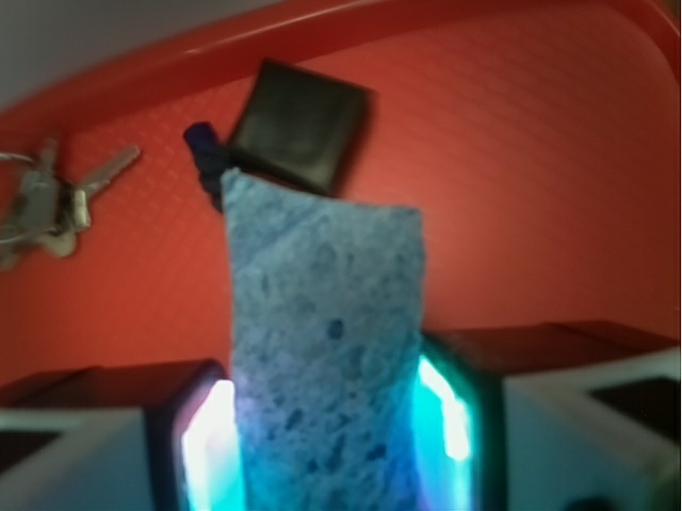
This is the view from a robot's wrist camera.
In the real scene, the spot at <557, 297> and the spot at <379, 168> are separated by 8.9cm, point to point.
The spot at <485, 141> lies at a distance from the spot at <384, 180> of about 4.5cm.
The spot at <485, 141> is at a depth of 14.2cm.
